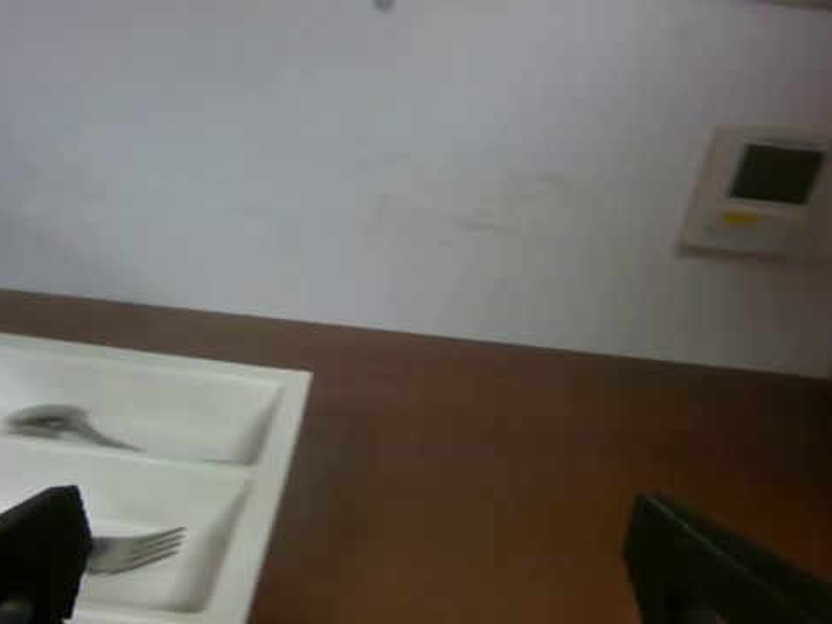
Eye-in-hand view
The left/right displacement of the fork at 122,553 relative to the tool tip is 133mm left.
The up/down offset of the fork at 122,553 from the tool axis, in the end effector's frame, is 192mm down.
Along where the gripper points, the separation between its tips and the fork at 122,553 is 163mm.
